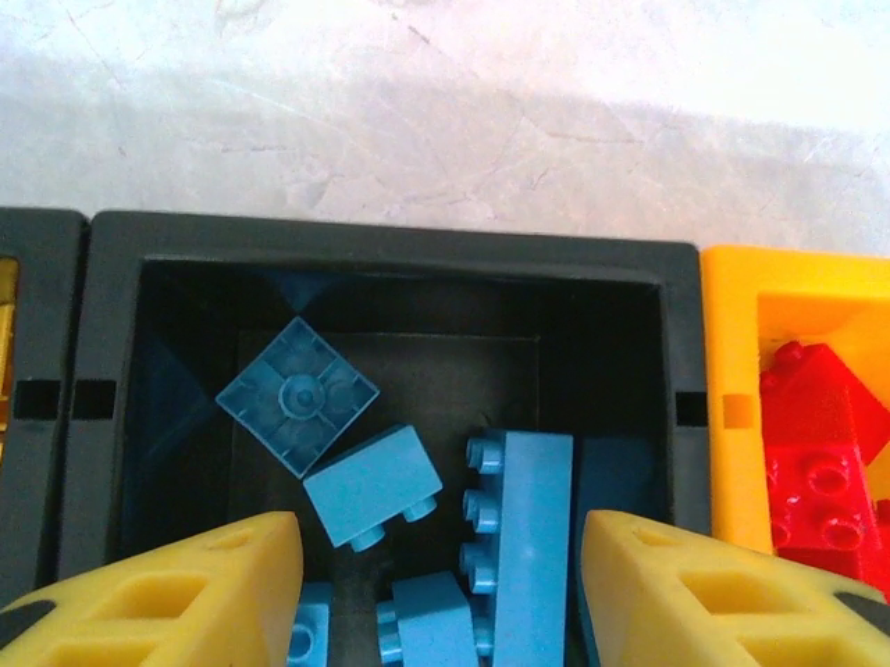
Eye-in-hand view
If someone slid the small blue brick at (303, 646) over to the blue lego at (298, 395), would it travel up or down in the frame? -> up
Considering only width, is the blue lego at (298, 395) narrow enough to pass between fingers opened to 5.4 centimeters? -> yes
Which way across the photo must the red lego at (814, 402) be dragged so that it reaches the blue lego at (298, 395)? Answer right or left. -> left
The red lego at (814, 402) doesn't move. Which way, right or left, does the small blue brick at (303, 646) need to travel in the image to reach it? -> right
The small blue brick at (303, 646) stays where it is. Does the red lego at (814, 402) need to move up or down in the image to get there? -> down
